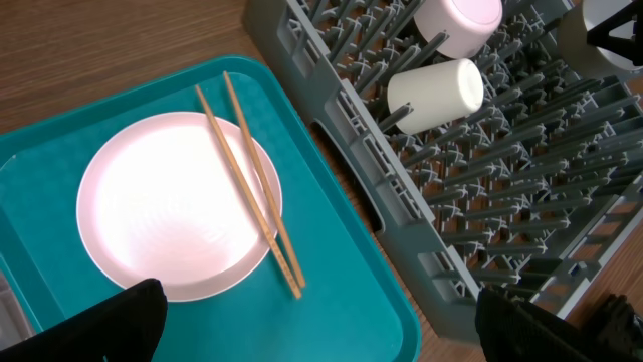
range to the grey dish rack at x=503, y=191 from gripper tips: 41.7 cm
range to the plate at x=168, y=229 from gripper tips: 27.1 cm
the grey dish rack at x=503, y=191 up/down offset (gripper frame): down 13.1 cm
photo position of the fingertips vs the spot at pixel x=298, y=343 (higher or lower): higher
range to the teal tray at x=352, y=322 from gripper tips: 29.6 cm
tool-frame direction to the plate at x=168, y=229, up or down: down
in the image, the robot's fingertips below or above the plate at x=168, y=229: below
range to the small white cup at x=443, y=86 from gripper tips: 30.1 cm
